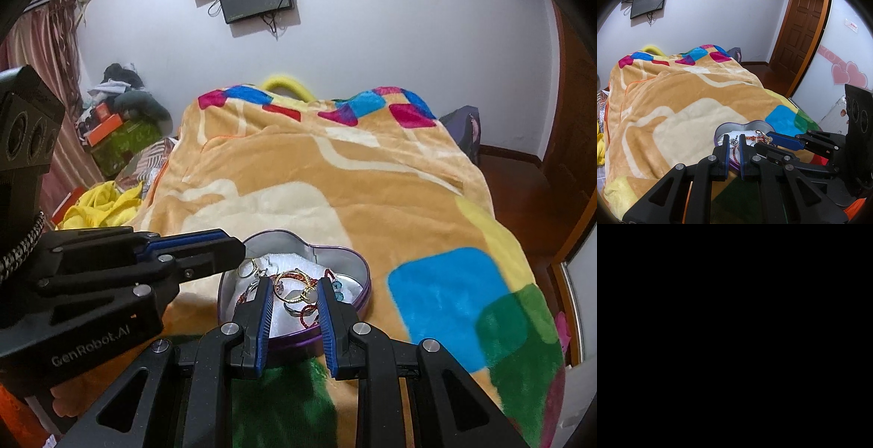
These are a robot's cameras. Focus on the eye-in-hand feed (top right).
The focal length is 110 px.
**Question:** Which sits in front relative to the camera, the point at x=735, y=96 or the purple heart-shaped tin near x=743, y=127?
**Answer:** the purple heart-shaped tin near x=743, y=127

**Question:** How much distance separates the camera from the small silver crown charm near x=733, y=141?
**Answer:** 15.6 cm

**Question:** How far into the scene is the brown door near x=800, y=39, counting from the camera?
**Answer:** 119.3 cm

